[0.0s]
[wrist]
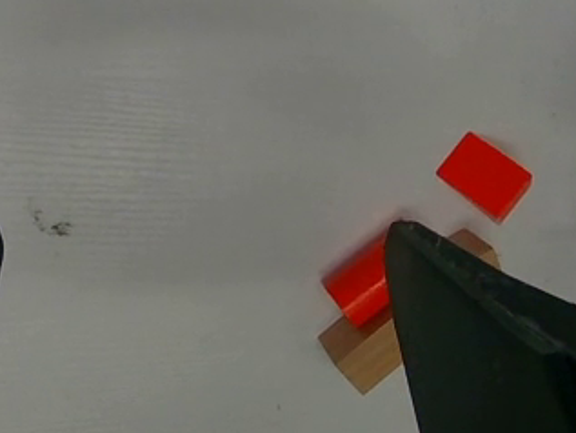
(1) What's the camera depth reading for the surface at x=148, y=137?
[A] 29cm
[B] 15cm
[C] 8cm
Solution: [A]
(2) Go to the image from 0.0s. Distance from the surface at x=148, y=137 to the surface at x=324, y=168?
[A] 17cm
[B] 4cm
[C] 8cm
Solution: [C]
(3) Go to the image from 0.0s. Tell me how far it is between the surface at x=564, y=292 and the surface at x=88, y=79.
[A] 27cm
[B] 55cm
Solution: [A]
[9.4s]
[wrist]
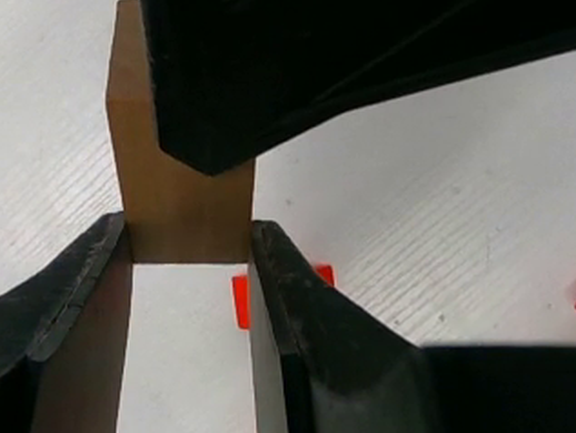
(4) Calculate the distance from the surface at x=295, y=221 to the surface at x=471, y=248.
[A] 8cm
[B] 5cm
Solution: [A]
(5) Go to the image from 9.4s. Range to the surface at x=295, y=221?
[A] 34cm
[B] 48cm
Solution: [A]
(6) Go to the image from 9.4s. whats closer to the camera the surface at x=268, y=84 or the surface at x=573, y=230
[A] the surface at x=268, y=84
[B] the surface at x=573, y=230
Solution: [A]
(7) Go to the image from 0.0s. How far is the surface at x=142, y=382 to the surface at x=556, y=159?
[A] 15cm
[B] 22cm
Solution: [B]
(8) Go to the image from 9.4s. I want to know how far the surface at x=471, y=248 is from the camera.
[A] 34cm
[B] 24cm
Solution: [A]
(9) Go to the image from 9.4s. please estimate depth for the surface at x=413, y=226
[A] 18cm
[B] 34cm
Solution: [B]
